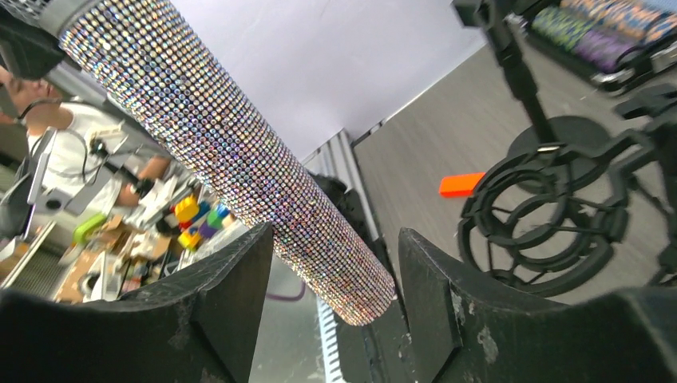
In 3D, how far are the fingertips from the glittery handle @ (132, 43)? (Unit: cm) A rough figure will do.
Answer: 10
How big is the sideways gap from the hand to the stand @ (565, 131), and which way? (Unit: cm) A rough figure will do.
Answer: right: 26
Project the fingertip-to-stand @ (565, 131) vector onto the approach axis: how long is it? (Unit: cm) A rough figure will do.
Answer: 23
